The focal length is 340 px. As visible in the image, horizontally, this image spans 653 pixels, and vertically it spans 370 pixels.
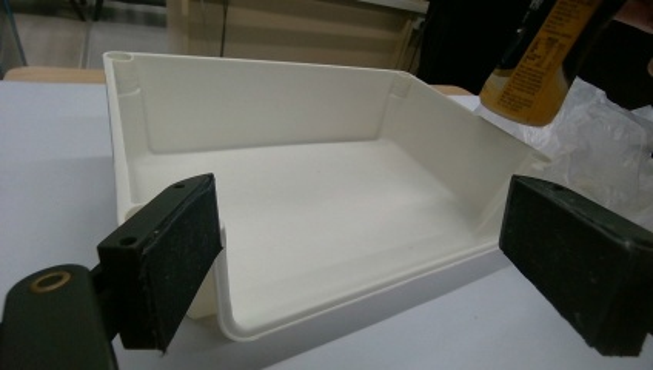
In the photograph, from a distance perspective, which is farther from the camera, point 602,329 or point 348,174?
point 348,174

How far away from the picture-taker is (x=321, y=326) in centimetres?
19.6

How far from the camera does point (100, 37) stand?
2290 mm

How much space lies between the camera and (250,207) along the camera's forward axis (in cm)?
26.1

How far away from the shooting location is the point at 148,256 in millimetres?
64

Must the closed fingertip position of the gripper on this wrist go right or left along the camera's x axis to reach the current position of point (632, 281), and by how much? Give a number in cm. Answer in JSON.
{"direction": "right", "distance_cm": 4.9}

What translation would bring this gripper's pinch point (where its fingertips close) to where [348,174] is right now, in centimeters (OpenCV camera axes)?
(1.2, -1.7, 21.3)

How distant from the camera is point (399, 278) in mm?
200

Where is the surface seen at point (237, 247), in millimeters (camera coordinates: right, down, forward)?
(-60, 42, 227)

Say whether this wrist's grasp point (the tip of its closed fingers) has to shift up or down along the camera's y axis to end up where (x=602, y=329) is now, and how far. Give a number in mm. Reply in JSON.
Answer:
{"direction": "down", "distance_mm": 22}

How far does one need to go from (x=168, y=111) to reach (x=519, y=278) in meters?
0.311

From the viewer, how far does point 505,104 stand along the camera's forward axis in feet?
0.851

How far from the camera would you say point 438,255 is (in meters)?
0.263

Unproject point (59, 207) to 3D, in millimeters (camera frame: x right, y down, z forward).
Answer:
(-183, 15, 226)

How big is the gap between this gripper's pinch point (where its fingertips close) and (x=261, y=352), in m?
0.113

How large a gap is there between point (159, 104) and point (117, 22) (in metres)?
3.066

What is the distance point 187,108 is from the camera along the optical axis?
0.915ft

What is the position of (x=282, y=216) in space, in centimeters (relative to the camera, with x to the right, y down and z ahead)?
(-3.4, 2.4, 26.2)

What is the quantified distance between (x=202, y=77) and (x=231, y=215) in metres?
0.117

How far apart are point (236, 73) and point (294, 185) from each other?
0.108 m

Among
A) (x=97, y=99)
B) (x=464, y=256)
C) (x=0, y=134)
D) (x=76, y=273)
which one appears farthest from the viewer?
(x=97, y=99)

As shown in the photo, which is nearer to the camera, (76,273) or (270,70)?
(76,273)

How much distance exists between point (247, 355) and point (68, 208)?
16.2cm

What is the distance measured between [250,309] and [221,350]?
0.089ft

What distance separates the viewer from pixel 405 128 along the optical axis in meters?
0.378

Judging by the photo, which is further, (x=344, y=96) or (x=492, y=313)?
(x=344, y=96)

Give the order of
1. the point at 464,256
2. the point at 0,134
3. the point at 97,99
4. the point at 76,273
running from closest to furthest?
the point at 76,273
the point at 464,256
the point at 0,134
the point at 97,99
